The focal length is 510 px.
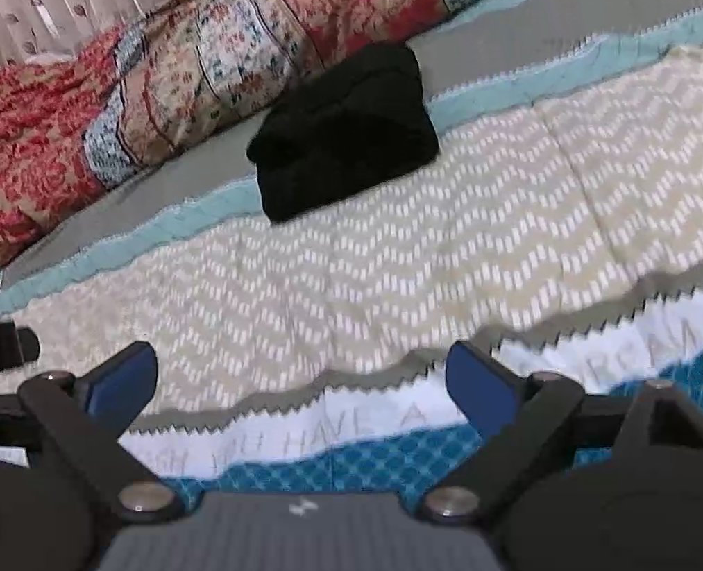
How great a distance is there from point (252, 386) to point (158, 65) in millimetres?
714

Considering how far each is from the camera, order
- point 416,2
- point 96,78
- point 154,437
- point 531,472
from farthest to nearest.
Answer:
point 96,78
point 416,2
point 154,437
point 531,472

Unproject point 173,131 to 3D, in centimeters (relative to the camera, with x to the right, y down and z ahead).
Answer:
(-27.7, -23.8, 74.9)

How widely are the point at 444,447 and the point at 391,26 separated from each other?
2.118 ft

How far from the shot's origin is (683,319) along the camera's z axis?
223 mm

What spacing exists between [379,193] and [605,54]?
0.275 metres

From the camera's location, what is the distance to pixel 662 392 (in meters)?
0.082

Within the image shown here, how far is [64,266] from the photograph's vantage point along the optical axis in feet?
2.167

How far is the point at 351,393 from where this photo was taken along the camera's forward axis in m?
0.293

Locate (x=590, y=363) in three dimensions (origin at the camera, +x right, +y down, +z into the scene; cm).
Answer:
(11.8, 4.0, 23.5)

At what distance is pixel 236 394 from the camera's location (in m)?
0.334

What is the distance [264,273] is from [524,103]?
283mm

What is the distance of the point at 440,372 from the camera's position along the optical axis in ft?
0.898

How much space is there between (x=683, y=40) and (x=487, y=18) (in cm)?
31.4

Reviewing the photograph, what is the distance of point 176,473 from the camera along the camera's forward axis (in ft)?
0.976

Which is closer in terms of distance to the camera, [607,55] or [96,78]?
[607,55]

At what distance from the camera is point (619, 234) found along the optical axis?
0.282m

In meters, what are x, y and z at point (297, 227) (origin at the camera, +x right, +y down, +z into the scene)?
(-0.049, -0.053, 0.471)

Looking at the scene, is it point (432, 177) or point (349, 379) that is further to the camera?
point (432, 177)

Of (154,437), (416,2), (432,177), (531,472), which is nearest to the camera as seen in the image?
(531,472)

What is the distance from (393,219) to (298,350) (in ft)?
0.439

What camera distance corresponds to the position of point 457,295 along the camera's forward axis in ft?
1.026

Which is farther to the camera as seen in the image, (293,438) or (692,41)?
(692,41)
